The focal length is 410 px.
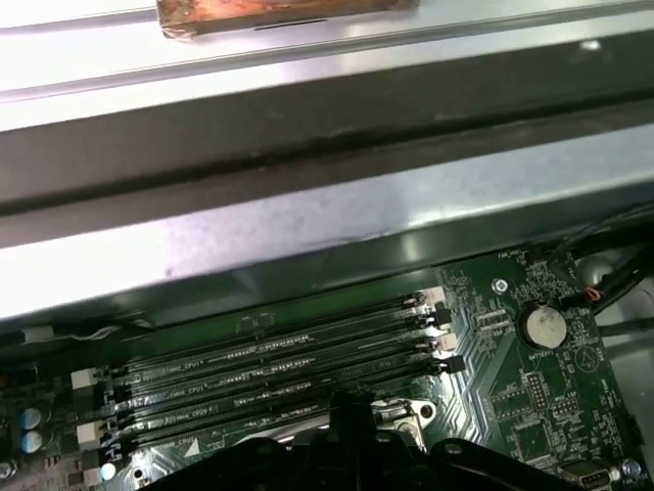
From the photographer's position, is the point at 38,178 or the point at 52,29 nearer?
the point at 38,178

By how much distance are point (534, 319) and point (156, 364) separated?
0.177 meters

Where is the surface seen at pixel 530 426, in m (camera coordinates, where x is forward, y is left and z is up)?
(0.188, -0.096, -0.082)

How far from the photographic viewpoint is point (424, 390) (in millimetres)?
187

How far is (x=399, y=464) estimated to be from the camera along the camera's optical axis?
9.4 centimetres

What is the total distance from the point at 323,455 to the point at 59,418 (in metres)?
0.136

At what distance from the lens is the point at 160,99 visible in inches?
8.98

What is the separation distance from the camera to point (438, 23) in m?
0.255

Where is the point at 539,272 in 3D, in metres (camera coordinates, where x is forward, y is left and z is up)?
(0.205, -0.108, -0.011)

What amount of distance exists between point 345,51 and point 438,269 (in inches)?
5.79

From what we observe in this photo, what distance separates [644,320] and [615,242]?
0.045 metres

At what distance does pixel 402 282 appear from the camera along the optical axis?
195 millimetres

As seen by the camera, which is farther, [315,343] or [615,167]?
[315,343]

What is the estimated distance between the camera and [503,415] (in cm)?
18.8

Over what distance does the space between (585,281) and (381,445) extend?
6.86 inches

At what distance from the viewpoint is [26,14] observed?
0.230 metres

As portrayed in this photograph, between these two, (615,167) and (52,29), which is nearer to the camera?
(615,167)

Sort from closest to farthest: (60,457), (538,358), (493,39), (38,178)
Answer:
(38,178) < (60,457) < (538,358) < (493,39)

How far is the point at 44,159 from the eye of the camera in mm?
40

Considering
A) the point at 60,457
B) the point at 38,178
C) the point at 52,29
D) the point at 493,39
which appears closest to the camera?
the point at 38,178

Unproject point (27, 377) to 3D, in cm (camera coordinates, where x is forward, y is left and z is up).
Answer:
(17.3, 12.9, -5.5)

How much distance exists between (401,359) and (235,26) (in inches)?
8.27

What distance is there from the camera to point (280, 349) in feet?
0.604
